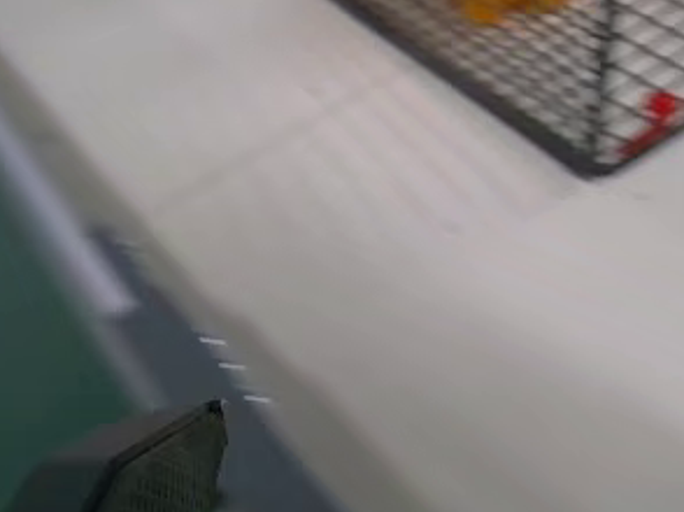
The spot at pixel 236,33 vs the spot at pixel 217,410, which is nearer the lens?
Options: the spot at pixel 236,33 | the spot at pixel 217,410
the spot at pixel 217,410
please estimate depth for the spot at pixel 287,324
Options: 10.7 in | 5.6 in
10.7 in
checking depth order, the spot at pixel 77,315 or the spot at pixel 459,159 nearer the camera?
Options: the spot at pixel 459,159 | the spot at pixel 77,315
the spot at pixel 77,315
How far away from the viewer does the spot at pixel 424,10 sit?
Options: 9.0 in | 23.0 in | 14.4 in | 5.6 in
14.4 in
Based on this photo, what's the distance between the spot at pixel 236,33 and the spot at pixel 424,10?
Options: 3.5 in | 6.7 in
3.5 in
How far into the scene is the spot at pixel 378,268, counting from the camera?
Options: 41.2 in | 21.2 in | 10.9 in
10.9 in
How long would a straight line from the spot at pixel 459,159 to the spot at pixel 287,324 be?
Options: 3.1 in | 31.0 in | 14.4 in | 6.7 in
3.1 in
